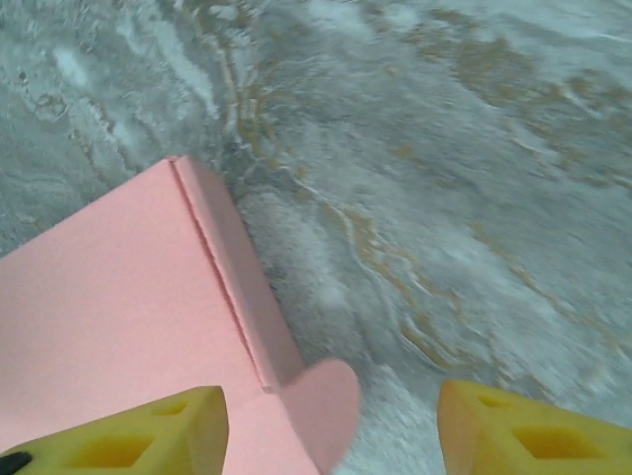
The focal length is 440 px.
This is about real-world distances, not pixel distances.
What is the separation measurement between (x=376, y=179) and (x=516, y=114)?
0.220ft

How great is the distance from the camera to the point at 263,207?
0.214 meters

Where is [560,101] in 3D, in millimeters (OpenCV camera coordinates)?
(105, -58, 184)

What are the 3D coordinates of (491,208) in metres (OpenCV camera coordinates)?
(0.076, -0.012, 0.187)

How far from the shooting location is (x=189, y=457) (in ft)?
0.240

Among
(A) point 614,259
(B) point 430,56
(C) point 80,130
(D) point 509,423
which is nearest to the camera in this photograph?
(D) point 509,423

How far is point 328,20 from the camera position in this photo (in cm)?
21.6

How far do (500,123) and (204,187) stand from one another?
0.430 ft

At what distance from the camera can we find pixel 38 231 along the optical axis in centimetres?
24.8

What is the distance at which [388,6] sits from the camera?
0.208 metres

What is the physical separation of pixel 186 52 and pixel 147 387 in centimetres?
17.0

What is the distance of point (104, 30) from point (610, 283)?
286 mm

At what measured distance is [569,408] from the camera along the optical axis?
17.1 cm

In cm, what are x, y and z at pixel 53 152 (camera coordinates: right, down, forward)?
(-14.9, -4.8, 25.1)

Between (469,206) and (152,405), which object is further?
(469,206)

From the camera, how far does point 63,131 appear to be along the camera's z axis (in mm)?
251

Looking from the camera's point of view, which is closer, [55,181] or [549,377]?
[549,377]

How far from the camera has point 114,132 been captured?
9.52 inches

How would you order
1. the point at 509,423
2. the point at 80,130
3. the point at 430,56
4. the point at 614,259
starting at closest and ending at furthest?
the point at 509,423
the point at 614,259
the point at 430,56
the point at 80,130

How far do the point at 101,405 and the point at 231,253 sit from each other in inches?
3.16

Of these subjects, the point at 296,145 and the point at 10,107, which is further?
the point at 10,107

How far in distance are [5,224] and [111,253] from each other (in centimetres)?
11.8

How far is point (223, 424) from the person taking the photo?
0.305ft
